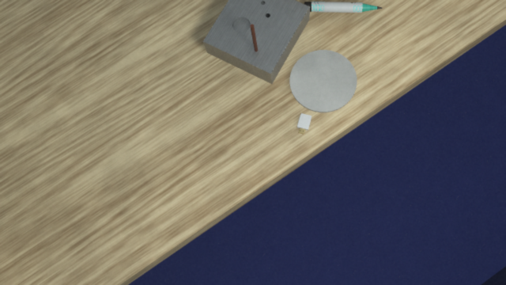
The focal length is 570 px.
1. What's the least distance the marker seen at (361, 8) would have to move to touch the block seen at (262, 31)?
5mm
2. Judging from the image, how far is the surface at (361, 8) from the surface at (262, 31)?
143mm
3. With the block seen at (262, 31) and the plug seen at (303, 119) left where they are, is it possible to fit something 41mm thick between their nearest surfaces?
Yep
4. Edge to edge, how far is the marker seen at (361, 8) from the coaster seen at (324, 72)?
57mm
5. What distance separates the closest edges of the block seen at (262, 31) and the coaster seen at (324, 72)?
14mm
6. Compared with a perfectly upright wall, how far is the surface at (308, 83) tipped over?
90°
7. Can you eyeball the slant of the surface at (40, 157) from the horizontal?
0°
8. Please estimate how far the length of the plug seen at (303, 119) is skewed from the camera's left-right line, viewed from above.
74°
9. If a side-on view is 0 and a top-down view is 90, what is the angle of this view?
72°
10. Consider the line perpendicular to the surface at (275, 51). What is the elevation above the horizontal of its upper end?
90°
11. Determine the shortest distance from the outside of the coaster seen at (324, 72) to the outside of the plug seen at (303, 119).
8mm
